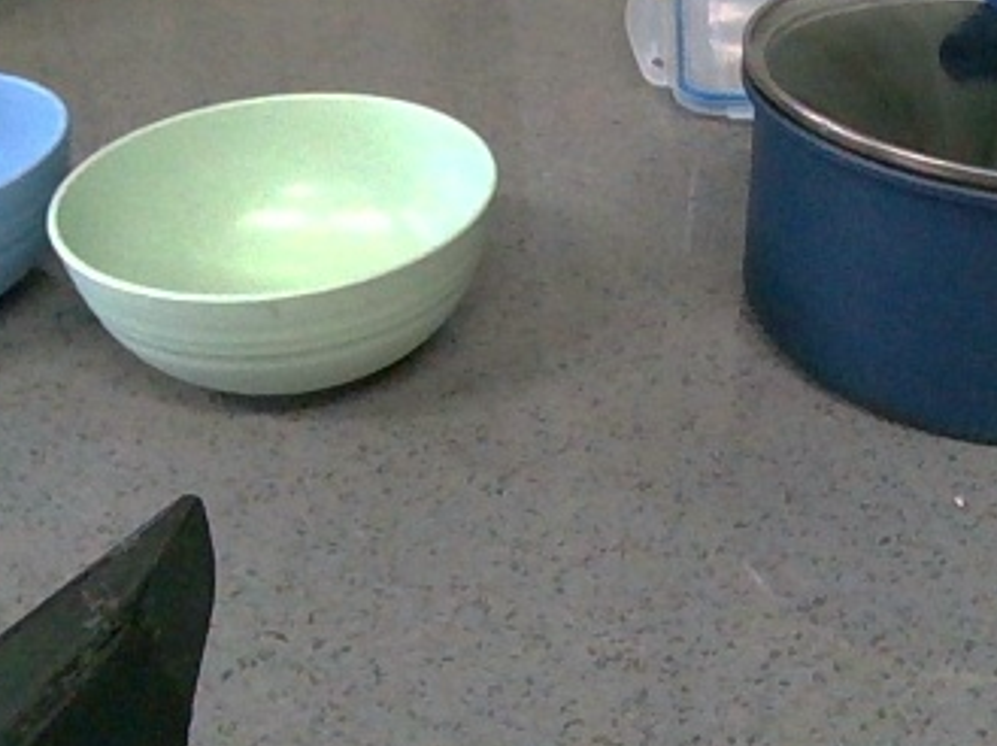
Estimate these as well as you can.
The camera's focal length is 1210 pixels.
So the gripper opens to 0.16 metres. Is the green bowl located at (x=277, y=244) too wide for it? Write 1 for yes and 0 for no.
0
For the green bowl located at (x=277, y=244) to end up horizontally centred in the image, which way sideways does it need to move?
Right
